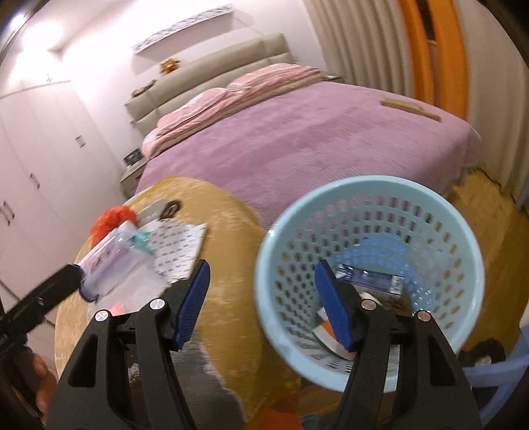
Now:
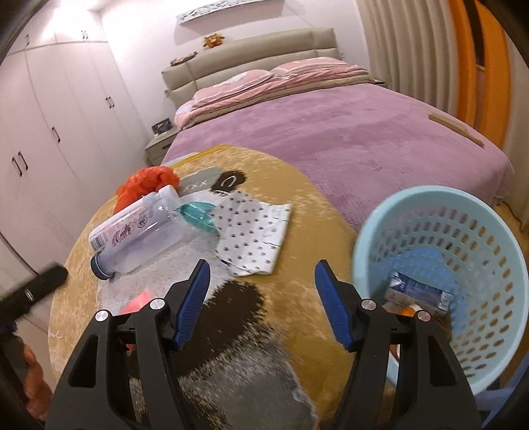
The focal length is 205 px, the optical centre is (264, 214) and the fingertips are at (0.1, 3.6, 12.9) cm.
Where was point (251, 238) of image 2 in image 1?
[179, 254]
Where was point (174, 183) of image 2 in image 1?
[131, 218]
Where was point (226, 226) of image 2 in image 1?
[159, 248]
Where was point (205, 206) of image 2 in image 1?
[146, 235]
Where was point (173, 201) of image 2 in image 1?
[130, 233]
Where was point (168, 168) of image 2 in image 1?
[126, 207]
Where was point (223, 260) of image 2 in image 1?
[159, 273]
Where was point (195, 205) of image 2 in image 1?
[141, 235]
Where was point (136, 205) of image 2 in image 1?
[105, 240]
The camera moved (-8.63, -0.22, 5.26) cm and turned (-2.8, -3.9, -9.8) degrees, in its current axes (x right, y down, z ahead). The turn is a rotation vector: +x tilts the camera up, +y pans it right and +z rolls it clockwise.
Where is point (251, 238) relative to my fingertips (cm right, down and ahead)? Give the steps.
Same point in image 1: (179, 254)
Lens distortion: too large to triangulate
Estimated depth: about 20.1 cm
Right of the camera = (x - centre x) * depth / focal length = (251 - 264) * 20.1 / 205 = -1.3 cm
Down from the camera = (y - centre y) * depth / focal length = (238 - 214) * 20.1 / 205 = 2.4 cm
From the fingertips = (right, down, depth) - fingertips = (-1.3, 2.4, 20.1) - (0.1, 3.6, 12.9) = (-1.4, -1.2, 7.2) cm
Is that point where the fingertips would close? no
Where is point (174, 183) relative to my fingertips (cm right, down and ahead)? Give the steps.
Same point in image 1: (131, 218)
Lens distortion: too large to triangulate
Estimated depth: about 29.7 cm
Right of the camera: about -14.2 cm
Down from the camera: about -5.0 cm
From the fingertips = (right, down, depth) - fingertips = (-14.2, -5.0, 29.7) - (0.1, 3.6, 12.9) = (-14.3, -8.6, 16.8) cm
Is that point where the fingertips would close? no
